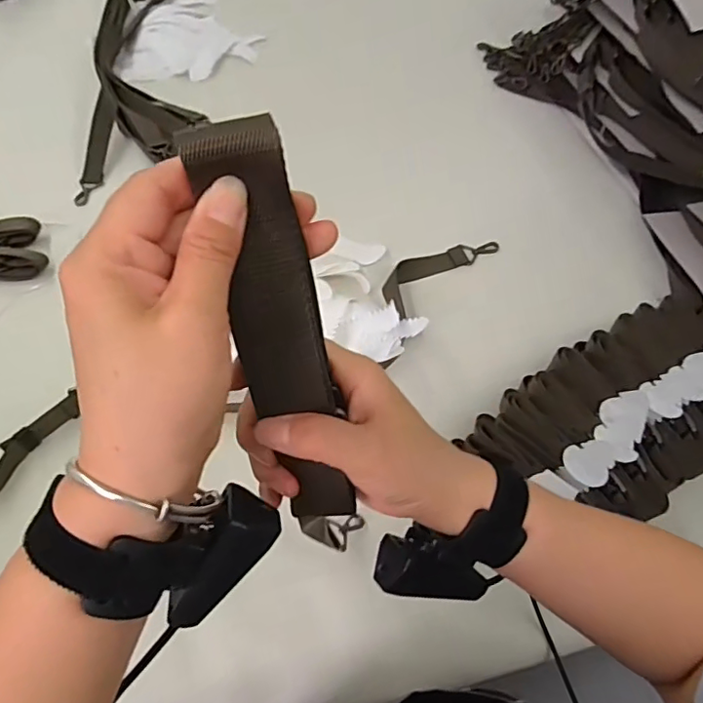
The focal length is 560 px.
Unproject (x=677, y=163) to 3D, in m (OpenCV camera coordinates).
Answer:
(0.520, -0.294, 0.930)

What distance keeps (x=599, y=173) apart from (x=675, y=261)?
0.814ft

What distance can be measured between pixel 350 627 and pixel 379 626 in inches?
1.20

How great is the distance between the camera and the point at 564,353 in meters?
0.670

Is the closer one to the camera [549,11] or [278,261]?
[278,261]

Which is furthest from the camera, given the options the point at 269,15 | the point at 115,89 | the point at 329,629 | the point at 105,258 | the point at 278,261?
the point at 269,15

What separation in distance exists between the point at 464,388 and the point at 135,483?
586 mm

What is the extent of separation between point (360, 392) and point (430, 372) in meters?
0.505

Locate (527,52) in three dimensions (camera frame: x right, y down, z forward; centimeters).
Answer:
(35.0, -58.8, 118.7)

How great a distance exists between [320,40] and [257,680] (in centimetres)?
128.4

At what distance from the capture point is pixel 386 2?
4.708 feet

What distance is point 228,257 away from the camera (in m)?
0.214

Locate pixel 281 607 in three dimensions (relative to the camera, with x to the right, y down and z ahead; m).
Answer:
(-0.073, 0.266, 0.548)

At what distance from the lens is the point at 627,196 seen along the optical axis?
949mm

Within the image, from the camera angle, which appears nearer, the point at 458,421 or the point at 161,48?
the point at 458,421

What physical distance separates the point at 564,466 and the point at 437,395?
21.4cm

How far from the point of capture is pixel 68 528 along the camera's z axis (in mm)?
204

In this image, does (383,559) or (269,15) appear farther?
(269,15)

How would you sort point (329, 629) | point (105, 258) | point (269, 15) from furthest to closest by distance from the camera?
point (269, 15), point (329, 629), point (105, 258)

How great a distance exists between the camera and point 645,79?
37.82 inches

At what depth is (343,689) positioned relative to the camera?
52.5 centimetres

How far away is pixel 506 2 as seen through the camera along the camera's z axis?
1.322 metres

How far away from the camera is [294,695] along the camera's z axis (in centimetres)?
52.0
